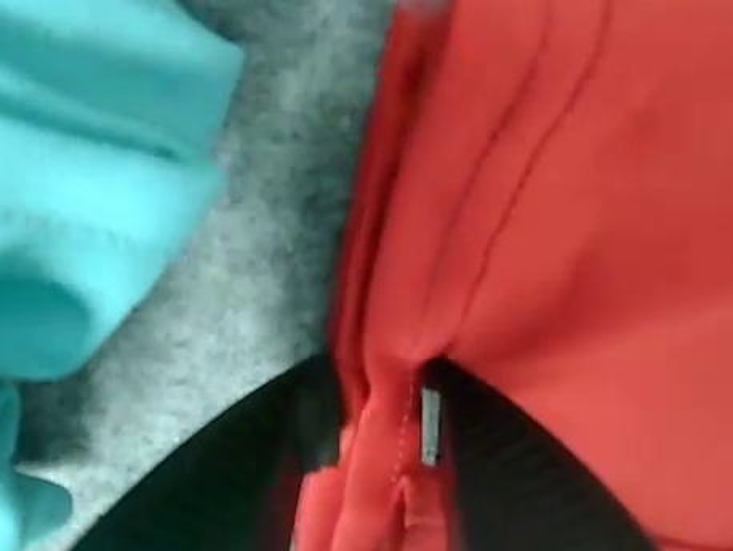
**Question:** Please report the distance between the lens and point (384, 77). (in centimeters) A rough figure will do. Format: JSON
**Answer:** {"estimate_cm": 9}

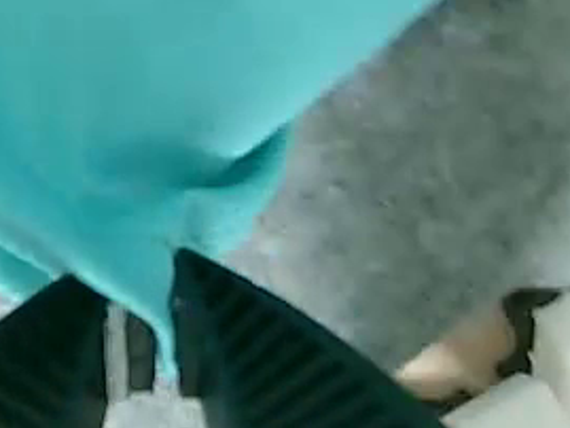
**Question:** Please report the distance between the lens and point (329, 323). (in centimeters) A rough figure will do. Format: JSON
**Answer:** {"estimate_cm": 21}

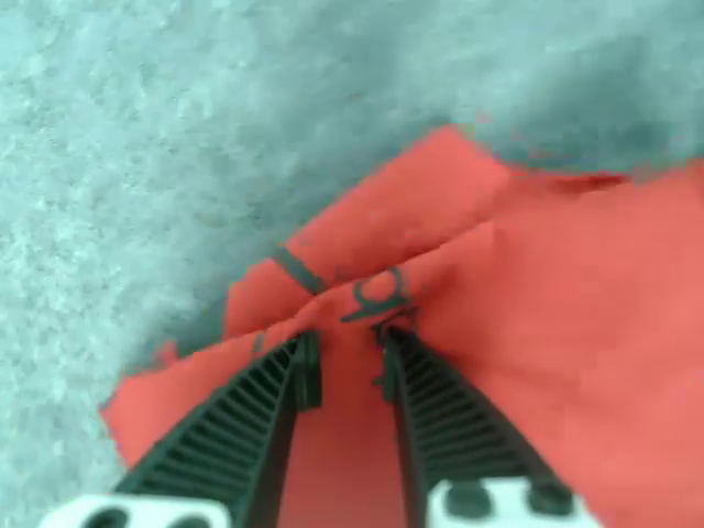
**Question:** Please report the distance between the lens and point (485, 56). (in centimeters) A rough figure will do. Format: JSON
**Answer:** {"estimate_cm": 15}

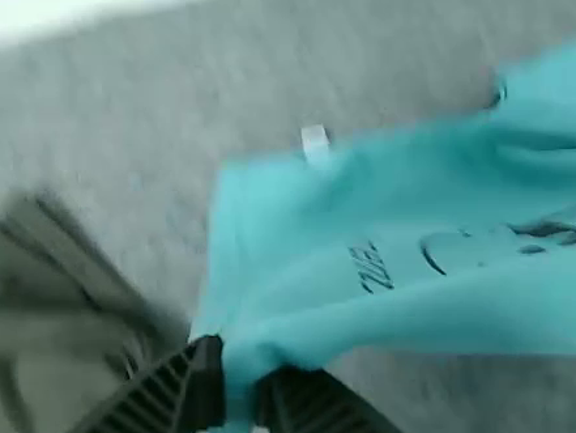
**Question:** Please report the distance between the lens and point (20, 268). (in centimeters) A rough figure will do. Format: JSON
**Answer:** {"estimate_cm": 35}

